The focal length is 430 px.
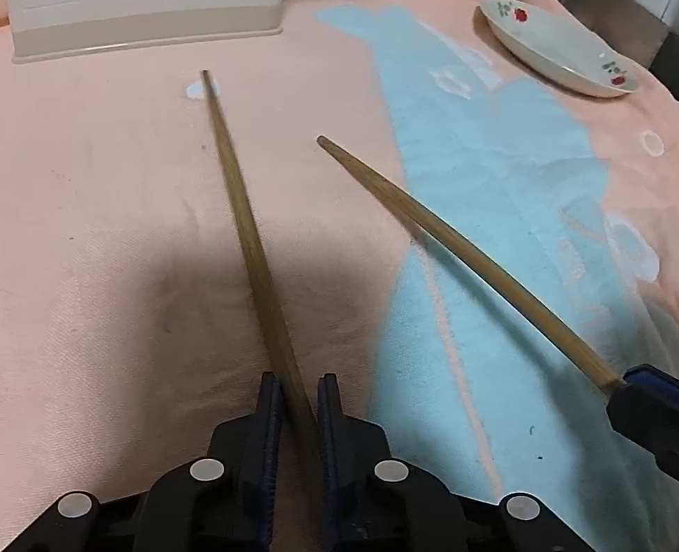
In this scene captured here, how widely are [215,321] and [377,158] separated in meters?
0.117

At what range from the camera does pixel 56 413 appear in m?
0.104

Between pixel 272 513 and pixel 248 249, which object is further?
pixel 248 249

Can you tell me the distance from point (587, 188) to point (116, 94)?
28.6 cm

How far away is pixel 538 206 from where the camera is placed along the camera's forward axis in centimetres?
21.4

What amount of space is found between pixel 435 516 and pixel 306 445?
0.058 metres

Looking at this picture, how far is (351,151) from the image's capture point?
0.671 ft

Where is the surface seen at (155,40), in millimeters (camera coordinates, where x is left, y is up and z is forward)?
(117, 156, 232)

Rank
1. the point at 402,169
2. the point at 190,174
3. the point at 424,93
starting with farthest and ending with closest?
the point at 424,93 > the point at 402,169 > the point at 190,174

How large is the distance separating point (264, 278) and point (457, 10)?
0.401m

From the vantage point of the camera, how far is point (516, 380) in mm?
151

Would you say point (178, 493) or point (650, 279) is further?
point (650, 279)

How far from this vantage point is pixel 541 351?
16.1cm

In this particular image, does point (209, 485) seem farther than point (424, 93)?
No

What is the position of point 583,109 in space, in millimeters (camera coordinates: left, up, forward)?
(-224, 148, 322)

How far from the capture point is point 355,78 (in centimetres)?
25.2

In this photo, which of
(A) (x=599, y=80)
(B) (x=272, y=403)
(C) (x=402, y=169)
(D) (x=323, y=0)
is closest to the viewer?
(B) (x=272, y=403)

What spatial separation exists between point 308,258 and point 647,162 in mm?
332

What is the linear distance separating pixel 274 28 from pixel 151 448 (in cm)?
27.8

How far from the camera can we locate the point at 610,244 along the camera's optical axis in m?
0.214

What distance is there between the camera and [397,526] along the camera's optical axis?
69 millimetres

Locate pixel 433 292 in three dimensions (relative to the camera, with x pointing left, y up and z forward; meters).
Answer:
(-0.037, -0.006, 0.165)

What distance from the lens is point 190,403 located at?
0.389 ft
